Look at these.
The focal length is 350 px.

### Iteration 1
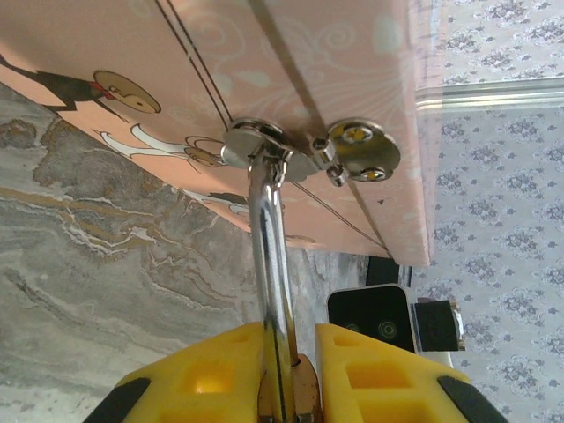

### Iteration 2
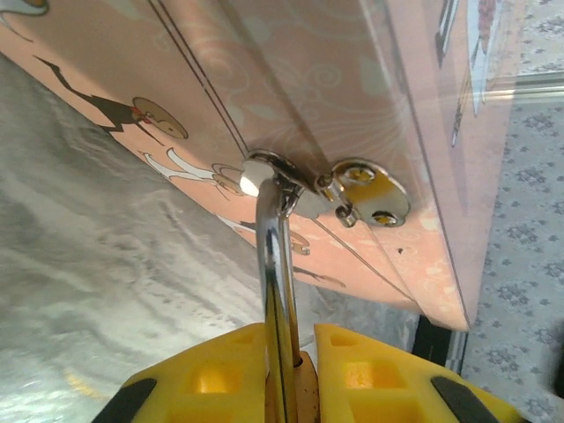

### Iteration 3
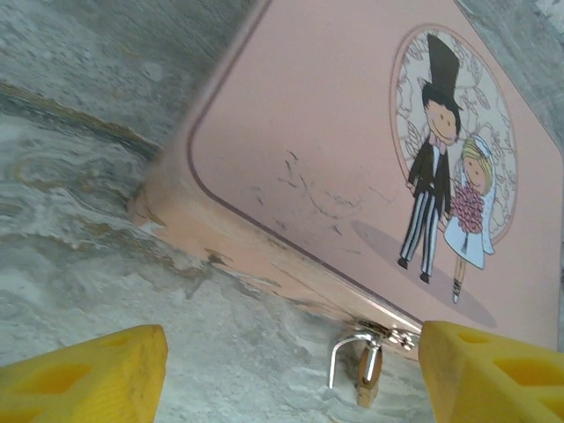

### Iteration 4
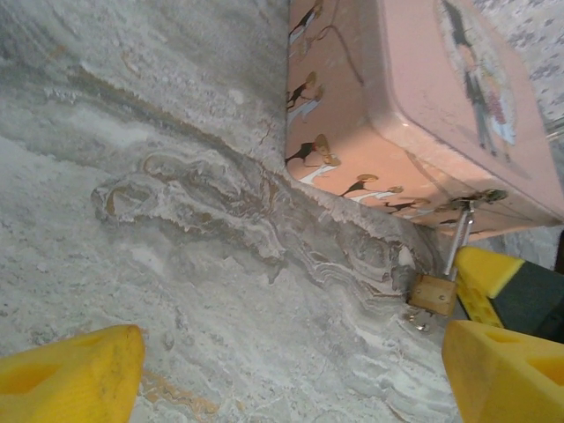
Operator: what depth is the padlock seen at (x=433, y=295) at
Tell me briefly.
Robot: It's about 25cm away.
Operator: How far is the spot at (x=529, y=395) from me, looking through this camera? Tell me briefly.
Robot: 6cm.
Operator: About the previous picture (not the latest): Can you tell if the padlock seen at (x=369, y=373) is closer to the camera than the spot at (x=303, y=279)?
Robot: no
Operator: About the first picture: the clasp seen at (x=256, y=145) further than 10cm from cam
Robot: no
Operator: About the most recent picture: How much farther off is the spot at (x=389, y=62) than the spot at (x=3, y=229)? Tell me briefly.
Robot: Approximately 4cm.
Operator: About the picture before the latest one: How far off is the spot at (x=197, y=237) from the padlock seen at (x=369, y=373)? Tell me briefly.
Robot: Looks like 15cm.
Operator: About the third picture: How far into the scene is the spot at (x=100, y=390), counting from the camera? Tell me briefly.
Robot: 6cm or so.
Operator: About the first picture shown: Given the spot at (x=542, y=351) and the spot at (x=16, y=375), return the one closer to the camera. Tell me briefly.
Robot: Looks like the spot at (x=16, y=375).
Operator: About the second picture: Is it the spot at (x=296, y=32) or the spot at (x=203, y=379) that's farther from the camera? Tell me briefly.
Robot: The spot at (x=203, y=379) is the farther one.
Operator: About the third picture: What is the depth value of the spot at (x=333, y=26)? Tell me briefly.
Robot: I'd say 13cm.
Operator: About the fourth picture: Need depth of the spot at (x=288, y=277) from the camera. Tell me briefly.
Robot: About 20cm from the camera.
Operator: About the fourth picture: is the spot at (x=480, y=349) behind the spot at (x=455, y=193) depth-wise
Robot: no
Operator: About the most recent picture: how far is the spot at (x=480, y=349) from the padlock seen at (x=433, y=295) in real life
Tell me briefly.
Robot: Somewhere around 19cm.
